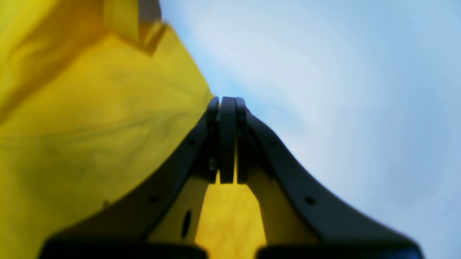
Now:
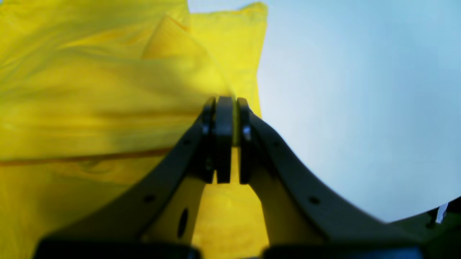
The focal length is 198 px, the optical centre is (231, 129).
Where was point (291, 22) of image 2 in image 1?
hidden
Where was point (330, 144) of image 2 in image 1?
out of view
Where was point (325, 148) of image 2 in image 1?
out of view
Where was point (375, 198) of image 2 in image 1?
out of view
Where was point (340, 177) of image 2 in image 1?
out of view
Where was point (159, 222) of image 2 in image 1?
on the gripper
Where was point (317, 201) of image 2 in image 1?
on the gripper
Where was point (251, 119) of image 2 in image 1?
on the gripper
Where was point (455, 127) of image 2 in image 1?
out of view
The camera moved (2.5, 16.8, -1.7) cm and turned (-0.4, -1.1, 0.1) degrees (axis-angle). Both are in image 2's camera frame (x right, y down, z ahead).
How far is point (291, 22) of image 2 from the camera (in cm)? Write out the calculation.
In image 1: hidden, so can't triangulate
Depth by eye: about 18.3 cm
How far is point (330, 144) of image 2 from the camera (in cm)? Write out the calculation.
In image 1: out of view, so can't triangulate
Depth by eye: about 19.9 cm
